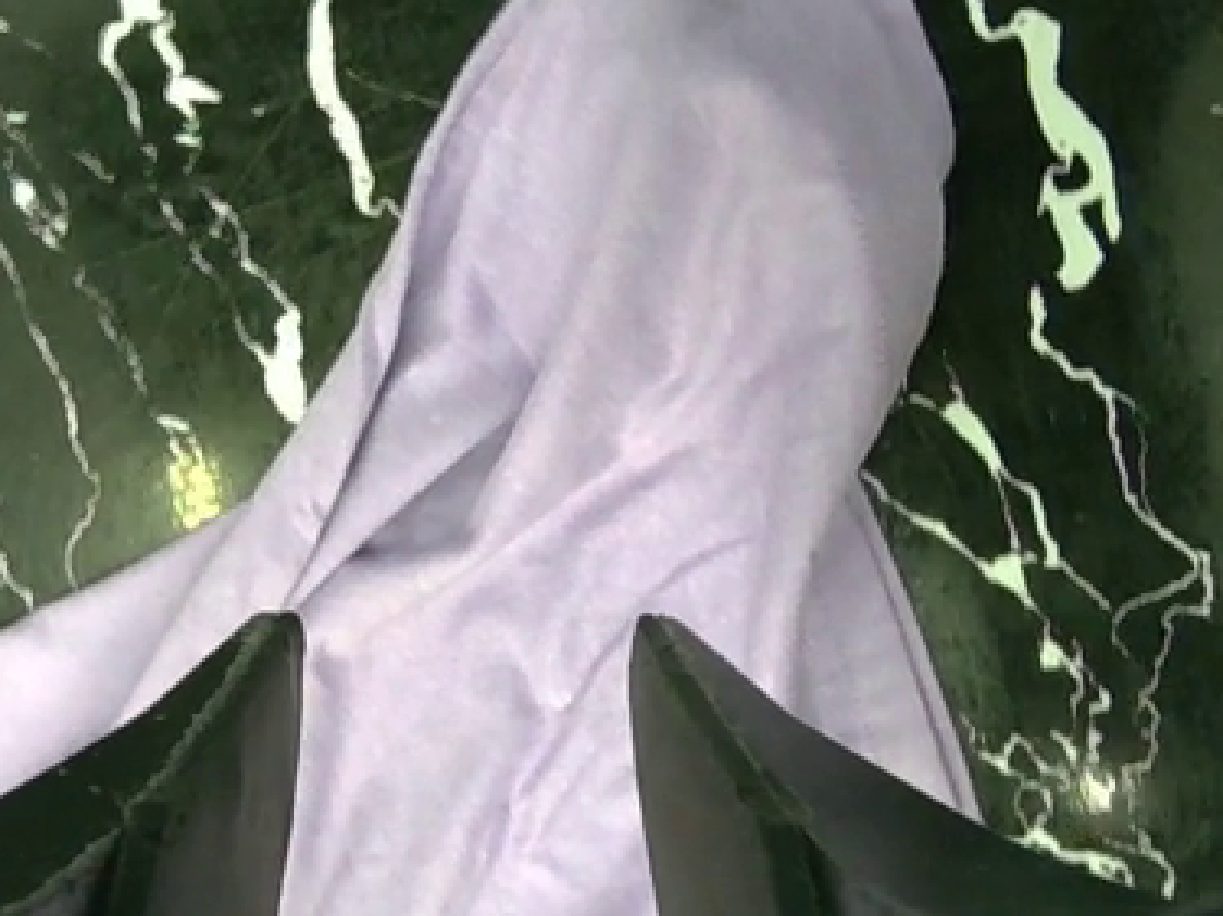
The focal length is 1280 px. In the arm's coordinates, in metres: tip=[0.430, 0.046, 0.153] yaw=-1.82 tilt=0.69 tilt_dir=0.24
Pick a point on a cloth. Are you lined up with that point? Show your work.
Cloth: pixel (604, 399)
Going straight down, the gripper lands at: (698, 413)
Error right in the image ≈ -0.020 m
Error up in the image ≈ 0.002 m
Image right, in the arm's axes = (cos(yaw), sin(yaw)) = (cos(-1.82), sin(-1.82)) = (-0.247, -0.969)
Image up, in the arm's axes = (-sin(yaw), cos(yaw)) = (0.969, -0.247)
Move = error right * image right + error up * image up = -0.020 * (-0.247, -0.969) + 0.002 * (0.969, -0.247) = (0.007, 0.019) m
New position = tip + move = (0.430, 0.046) + (0.007, 0.019) = (0.437, 0.065) m
Distance to move = sqrt(0.007^2 + 0.019^2) = 0.02025 m
Lined up (within 0.02 m)? 0.02025 >= 0.02, so no
